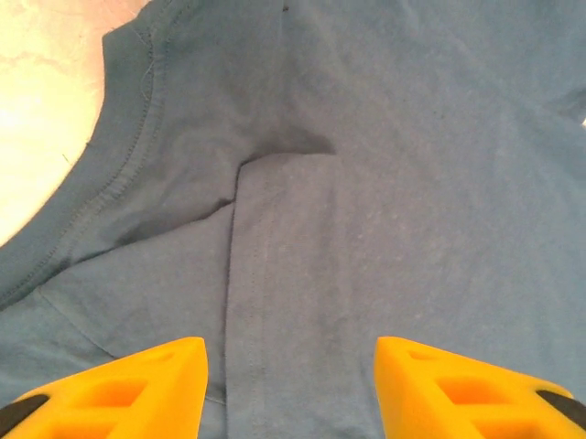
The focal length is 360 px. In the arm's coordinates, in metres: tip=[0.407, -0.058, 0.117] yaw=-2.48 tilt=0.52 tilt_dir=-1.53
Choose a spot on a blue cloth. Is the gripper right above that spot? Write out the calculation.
Blue cloth: pixel (367, 183)
Spot straight below the gripper: (229, 282)
Gap right in the image ≈ 0.078 m
Gap up in the image ≈ 0.052 m
Image right, in the arm's axes = (cos(yaw), sin(yaw)) = (cos(-2.48), sin(-2.48)) = (-0.789, -0.614)
Image up, in the arm's axes = (-sin(yaw), cos(yaw)) = (0.614, -0.789)
Move = gap right · image right + gap up · image up = 0.078 · (-0.789, -0.614) + 0.052 · (0.614, -0.789) = (-0.030, -0.089) m
Target = tip + move = (0.407, -0.058) + (-0.030, -0.089) = (0.377, -0.147) m
Distance to move = √((-0.030)² + (-0.089)²) = 0.094 m
Lined up (within 0.02 m)? 0.094 ≥ 0.02, so no
